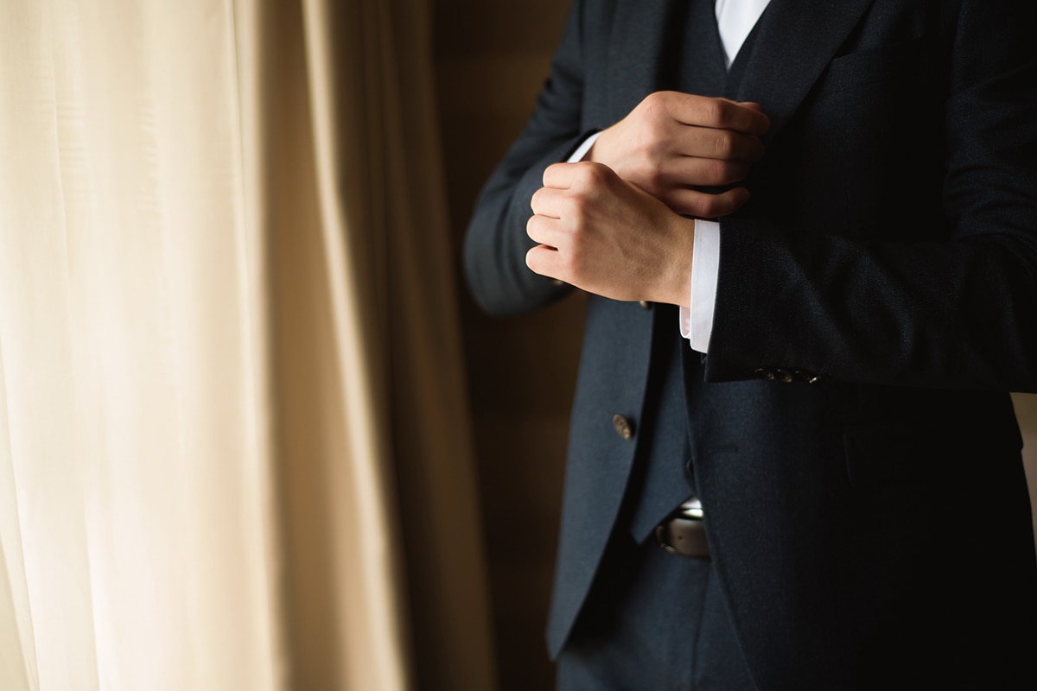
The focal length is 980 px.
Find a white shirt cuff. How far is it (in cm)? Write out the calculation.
Position in the image: (702, 286)
Edge pixels: (696, 350), (709, 221)
Apparent size = √((709 - 696)² + (350 - 221)²) = 130 px
True size ≈ 8.5 cm
Distance = focal length × true size / apparent size = 980 × 8.5 / 130 = 64.1 cm
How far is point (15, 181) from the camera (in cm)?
65.0
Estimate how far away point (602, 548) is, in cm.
78.3
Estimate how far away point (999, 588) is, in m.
0.713
